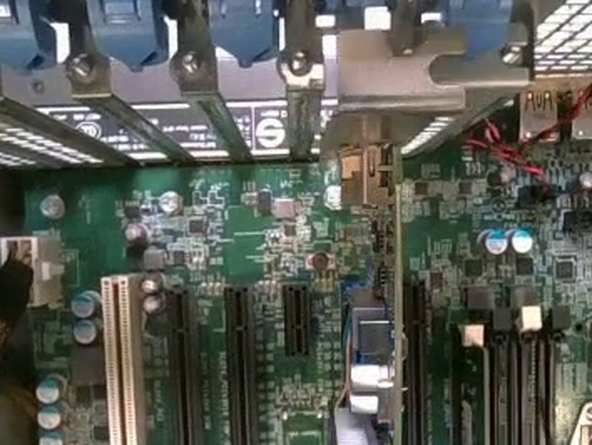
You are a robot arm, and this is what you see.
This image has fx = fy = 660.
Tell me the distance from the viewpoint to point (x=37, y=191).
236 mm.
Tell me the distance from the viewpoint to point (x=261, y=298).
234 mm.
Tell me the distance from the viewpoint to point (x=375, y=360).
142 mm.
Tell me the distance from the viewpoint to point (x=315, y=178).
236 mm.
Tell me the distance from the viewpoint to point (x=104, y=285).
222 mm.
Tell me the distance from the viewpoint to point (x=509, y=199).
236 mm.
